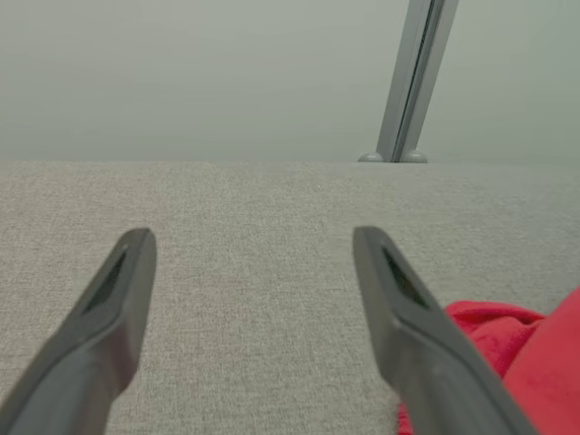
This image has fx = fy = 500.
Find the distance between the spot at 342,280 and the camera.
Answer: 27.7 cm.
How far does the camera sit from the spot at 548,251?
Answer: 32.4 cm.
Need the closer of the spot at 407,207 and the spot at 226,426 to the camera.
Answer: The spot at 226,426.
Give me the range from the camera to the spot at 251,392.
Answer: 21.0 cm.
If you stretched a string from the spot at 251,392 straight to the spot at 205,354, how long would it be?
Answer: 2.9 cm.
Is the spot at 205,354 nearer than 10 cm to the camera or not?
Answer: No.
